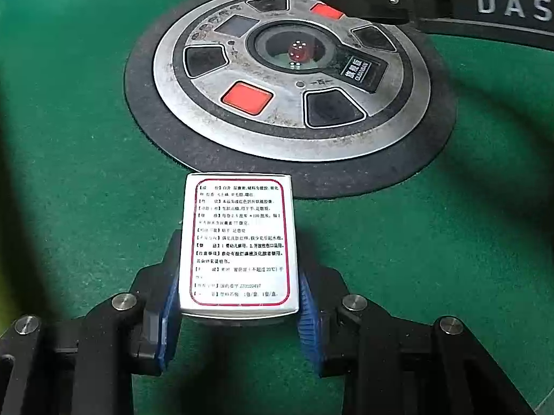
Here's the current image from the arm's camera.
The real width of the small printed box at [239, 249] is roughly 0.03 meters.
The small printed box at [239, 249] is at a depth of 0.09 meters.
